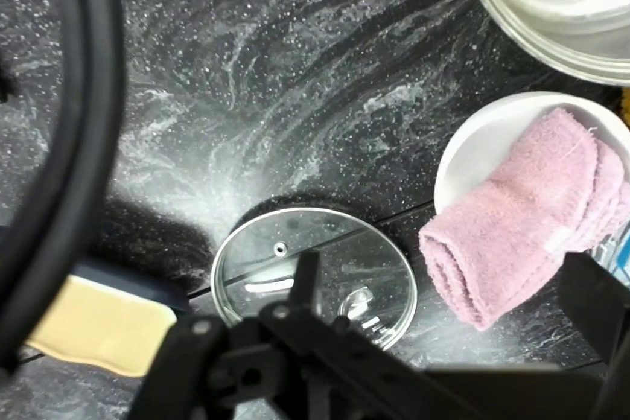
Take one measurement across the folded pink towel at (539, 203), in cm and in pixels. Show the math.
Physical size: about 13.3 cm
Edges: (435, 286), (611, 147)
Size in the image = sqrt((611 - 435)^2 + (286 - 147)^2) = 224 px
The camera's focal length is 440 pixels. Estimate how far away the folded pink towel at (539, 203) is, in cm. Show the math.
Distance = focal length * physical size / size in the image = 440 * 13.3 / 224 = 26.1 cm
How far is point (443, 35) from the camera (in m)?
0.271
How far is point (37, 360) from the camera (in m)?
0.441
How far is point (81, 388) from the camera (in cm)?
46.0
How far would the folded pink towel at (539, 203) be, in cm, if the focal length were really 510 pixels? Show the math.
Distance = focal length * physical size / size in the image = 510 * 13.3 / 224 = 30.3 cm
